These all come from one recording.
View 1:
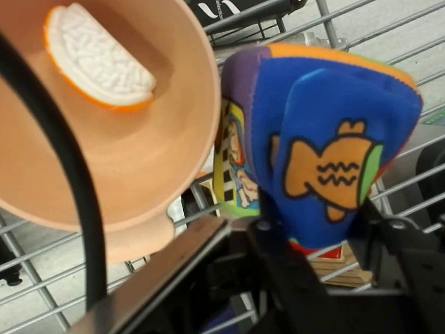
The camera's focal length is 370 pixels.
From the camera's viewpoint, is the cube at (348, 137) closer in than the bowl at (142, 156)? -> Yes.
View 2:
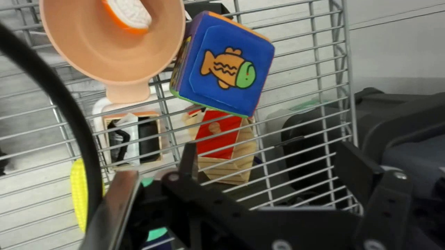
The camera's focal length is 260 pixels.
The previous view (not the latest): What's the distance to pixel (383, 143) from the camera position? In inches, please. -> 5.0 in.
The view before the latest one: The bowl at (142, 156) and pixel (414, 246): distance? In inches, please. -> 6.0 in.
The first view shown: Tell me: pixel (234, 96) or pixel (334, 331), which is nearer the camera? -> Pixel (334, 331).
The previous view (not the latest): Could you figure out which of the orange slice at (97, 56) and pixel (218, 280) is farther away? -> The orange slice at (97, 56).
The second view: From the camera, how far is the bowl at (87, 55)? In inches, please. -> 9.8 in.
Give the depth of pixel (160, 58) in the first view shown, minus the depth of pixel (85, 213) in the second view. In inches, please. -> -2.2 in.
